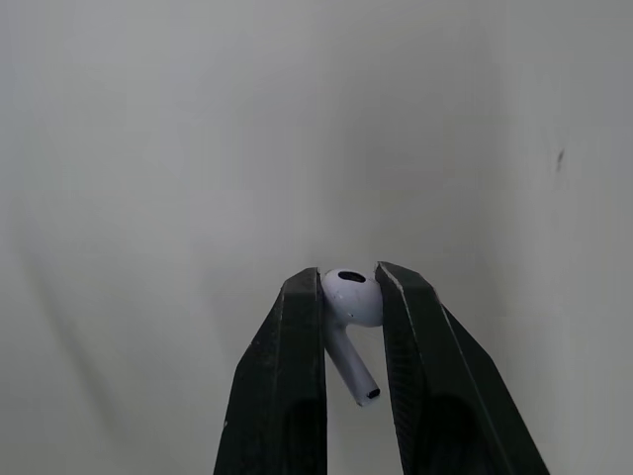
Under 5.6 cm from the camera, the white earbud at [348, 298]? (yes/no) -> No
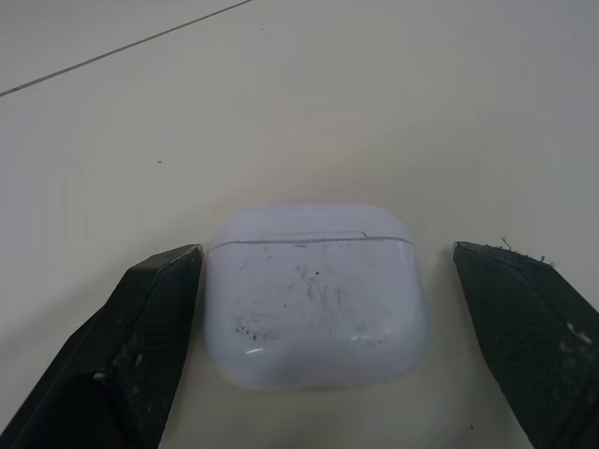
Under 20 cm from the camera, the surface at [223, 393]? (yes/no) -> Yes
